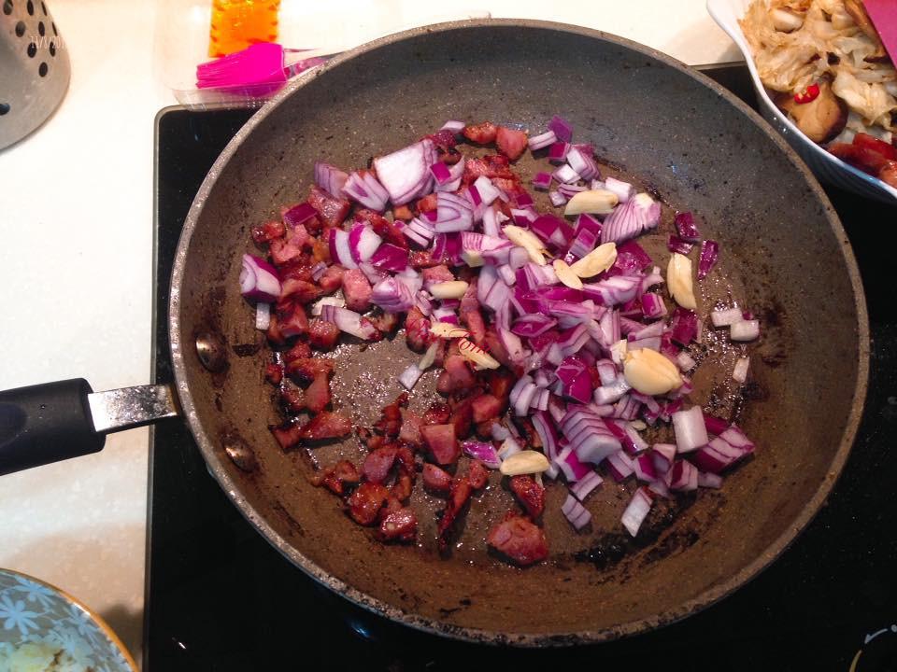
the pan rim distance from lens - 29 centimeters.
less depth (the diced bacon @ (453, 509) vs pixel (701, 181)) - The diced bacon @ (453, 509).
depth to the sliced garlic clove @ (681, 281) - 38 centimeters.
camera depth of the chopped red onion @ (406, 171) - 39 centimeters.
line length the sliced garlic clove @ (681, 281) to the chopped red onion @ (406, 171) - 13 centimeters.
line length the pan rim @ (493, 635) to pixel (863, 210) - 27 centimeters.
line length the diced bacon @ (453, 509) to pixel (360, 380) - 7 centimeters.
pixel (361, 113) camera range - 39 centimeters.
